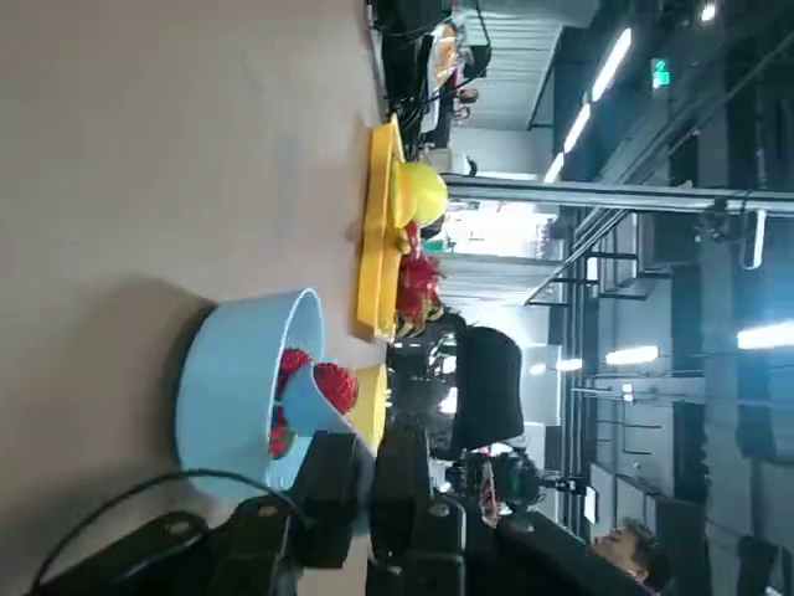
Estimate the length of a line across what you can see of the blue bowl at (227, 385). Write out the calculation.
True size ≈ 7.9 cm
Opposite edges: (235, 471), (263, 297)
Size in pixels = √((263 - 235)² + (471 - 297)²) = 176 px
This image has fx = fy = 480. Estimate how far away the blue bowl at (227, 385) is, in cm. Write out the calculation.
Depth = focal length · true size / size in pixels = 480 · 7.9 / 176 = 21.5 cm
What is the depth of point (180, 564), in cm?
9.2
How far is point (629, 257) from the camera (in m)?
6.04
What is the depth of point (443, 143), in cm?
582.1
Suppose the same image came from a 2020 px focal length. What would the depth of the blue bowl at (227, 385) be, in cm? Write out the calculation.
Depth = focal length · true size / size in pixels = 2020 · 7.9 / 176 = 90.7 cm
